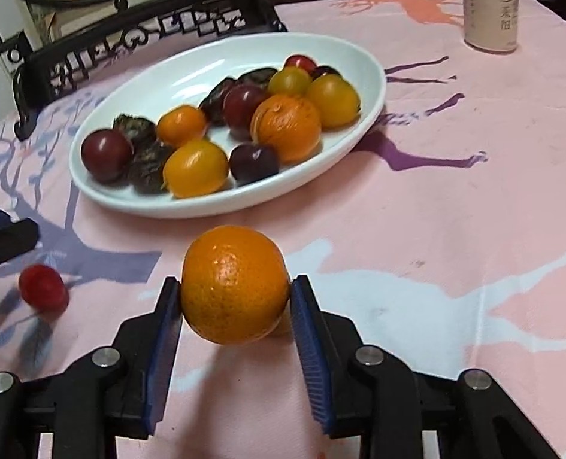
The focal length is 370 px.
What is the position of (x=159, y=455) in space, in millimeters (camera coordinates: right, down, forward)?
(-50, 100, 132)

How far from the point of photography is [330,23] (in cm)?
43.7

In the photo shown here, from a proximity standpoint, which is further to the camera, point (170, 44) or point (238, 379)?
point (170, 44)

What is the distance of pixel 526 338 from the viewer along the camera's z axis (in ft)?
0.439

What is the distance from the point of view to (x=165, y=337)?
0.296ft

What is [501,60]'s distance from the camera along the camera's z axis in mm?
296

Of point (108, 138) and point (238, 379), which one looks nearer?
point (238, 379)

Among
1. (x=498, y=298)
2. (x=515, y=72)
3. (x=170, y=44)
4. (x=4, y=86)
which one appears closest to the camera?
(x=498, y=298)

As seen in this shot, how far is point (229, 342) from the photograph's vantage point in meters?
0.119

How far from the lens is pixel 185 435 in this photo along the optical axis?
0.138 metres

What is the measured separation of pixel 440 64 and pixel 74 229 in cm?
35.2

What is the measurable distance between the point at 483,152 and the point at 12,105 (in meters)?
1.543

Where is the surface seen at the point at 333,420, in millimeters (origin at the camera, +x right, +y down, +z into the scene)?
(11, 39, 67)

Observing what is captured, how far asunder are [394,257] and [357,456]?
9.9 cm

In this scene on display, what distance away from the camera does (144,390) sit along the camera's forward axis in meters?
0.069

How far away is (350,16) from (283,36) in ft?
0.568

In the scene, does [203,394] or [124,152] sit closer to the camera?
[203,394]

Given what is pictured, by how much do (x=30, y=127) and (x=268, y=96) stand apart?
1.241 ft

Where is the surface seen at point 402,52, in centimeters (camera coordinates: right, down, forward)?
(12.9, -17.8, 33.7)

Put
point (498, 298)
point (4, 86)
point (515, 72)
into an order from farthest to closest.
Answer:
1. point (4, 86)
2. point (515, 72)
3. point (498, 298)

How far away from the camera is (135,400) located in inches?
2.60

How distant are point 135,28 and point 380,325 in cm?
47.3

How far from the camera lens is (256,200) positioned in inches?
7.78
